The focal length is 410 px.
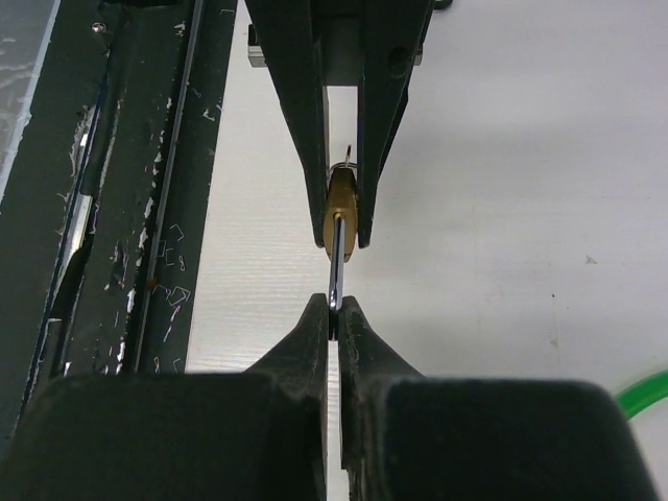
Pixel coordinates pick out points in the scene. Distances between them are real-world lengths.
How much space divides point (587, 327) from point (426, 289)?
10.3 cm

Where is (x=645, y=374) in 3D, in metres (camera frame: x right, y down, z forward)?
(0.187, 0.072, 0.245)

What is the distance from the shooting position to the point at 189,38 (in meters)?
0.36

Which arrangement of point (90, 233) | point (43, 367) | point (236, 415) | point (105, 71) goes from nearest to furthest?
point (236, 415), point (43, 367), point (90, 233), point (105, 71)

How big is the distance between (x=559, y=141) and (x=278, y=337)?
244mm

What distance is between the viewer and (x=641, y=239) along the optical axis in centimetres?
26.9

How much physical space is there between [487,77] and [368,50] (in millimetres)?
224

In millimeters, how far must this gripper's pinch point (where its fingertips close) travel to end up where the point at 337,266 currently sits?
15

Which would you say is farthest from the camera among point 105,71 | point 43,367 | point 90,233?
point 105,71

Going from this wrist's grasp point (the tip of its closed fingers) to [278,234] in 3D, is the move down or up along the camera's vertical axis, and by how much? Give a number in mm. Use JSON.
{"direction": "up", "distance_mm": 33}

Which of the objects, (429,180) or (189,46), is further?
(189,46)

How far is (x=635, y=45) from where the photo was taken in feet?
1.02

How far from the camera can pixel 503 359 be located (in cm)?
25.4

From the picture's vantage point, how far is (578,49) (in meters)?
0.32

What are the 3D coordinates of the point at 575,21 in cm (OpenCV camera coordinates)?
(19.0, -18.7, 32.3)

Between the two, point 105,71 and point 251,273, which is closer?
point 251,273

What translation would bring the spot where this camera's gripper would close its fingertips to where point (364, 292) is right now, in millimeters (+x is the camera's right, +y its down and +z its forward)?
(19, 6, 124)

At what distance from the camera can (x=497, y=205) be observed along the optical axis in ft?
0.93

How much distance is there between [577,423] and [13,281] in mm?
364

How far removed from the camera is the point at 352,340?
0.10m

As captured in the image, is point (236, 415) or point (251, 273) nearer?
point (236, 415)

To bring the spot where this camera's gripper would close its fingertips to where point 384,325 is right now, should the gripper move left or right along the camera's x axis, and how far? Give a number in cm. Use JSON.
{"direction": "right", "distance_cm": 3.1}

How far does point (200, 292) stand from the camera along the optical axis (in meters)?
0.28

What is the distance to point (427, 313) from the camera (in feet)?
0.87

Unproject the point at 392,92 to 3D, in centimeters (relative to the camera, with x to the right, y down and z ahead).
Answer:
(1.9, -5.6, 14.0)

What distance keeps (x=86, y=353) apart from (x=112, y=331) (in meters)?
0.02

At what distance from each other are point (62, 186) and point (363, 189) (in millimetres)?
269
